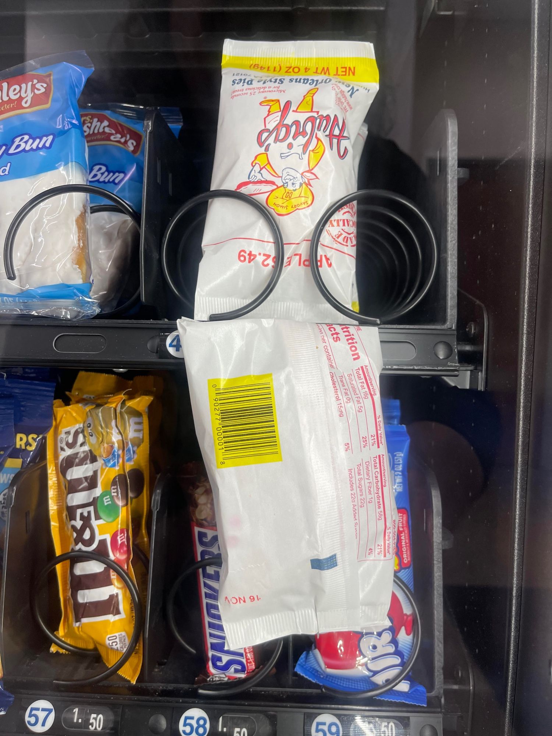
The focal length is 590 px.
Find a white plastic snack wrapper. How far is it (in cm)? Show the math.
Pixel: (295, 474)
Opposite edges: (271, 319), (317, 630)
Span in pixels = √((317 − 271)² + (630 − 319)²) = 314 px
Actual span ≈ 16.5 cm
Depth = focal length × actual span ÷ span in pixels = 590 × 16.5 ÷ 314 = 31.0 cm
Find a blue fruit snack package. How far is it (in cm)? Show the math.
Pixel: (392, 640)
Opposite edges: (361, 689), (396, 402)
Span in pixels = √((396 − 361)² + (689 − 402)²) = 289 px
Actual span ≈ 18.4 cm
Depth = focal length × actual span ÷ span in pixels = 590 × 18.4 ÷ 289 = 37.6 cm
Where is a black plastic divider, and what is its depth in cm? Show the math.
Pixel: (160, 205)
Opposite edges: (157, 315), (162, 115)
Span in pixels = √((162 − 157)² + (315 − 115)²) = 200 px
Actual span ≈ 12.0 cm
Depth = focal length × actual span ÷ span in pixels = 590 × 12.0 ÷ 200 = 35.4 cm
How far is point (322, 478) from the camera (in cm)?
30.2
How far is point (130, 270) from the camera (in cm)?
38.2
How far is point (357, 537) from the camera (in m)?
0.309
